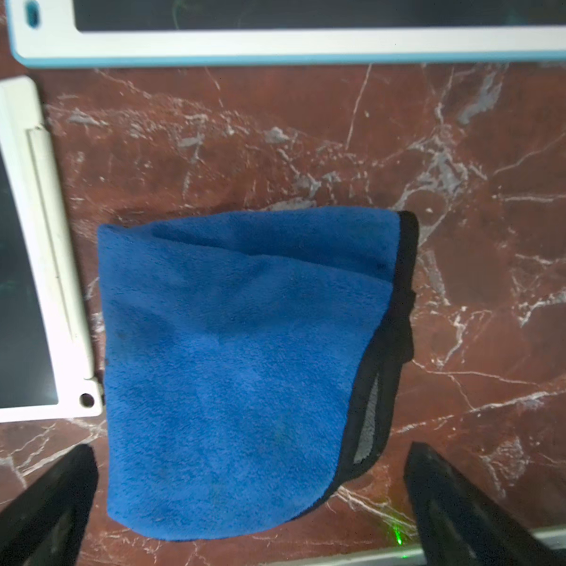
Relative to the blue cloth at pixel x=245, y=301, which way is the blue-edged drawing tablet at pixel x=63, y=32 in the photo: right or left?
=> left
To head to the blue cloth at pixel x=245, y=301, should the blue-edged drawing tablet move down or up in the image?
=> down
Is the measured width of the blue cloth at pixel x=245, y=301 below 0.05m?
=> no
